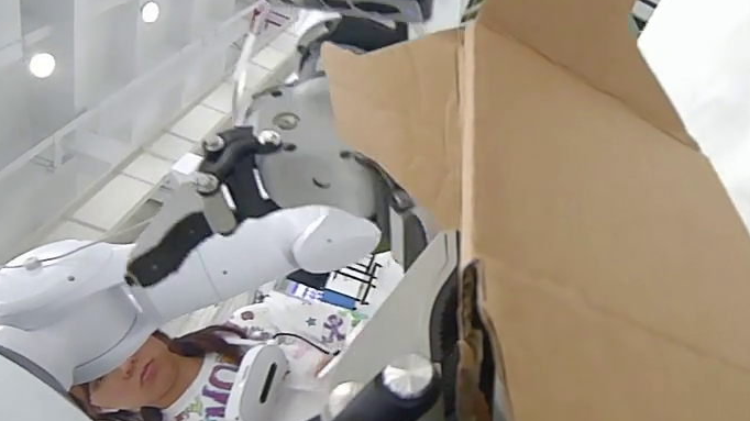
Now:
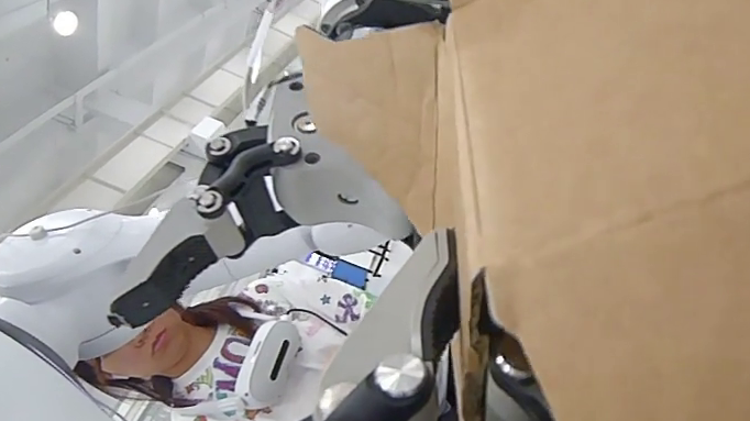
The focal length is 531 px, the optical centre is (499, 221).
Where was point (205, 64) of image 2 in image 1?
[184, 100]
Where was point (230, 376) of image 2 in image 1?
[219, 402]
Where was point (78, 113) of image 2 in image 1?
[57, 154]
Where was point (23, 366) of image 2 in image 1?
[24, 386]
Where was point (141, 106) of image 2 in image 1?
[120, 144]
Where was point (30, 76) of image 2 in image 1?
[7, 119]
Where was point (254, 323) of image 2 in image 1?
[241, 349]
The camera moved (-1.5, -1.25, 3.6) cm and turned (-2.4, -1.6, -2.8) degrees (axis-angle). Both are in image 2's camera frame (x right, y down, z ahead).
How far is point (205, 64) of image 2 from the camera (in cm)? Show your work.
Match in image 1: (184, 100)
Lens distortion: small
With the camera's turn undone = (184, 100) rotated by (2.4, 1.6, 2.8) degrees = (207, 64)
Shift in x = 207 − 205 = 2 px, too small to triangulate
Estimated depth ≈ 598.9 cm
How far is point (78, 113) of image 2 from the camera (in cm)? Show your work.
Match in image 1: (57, 154)
Lens distortion: too large to triangulate
Estimated depth ≈ 473.1 cm
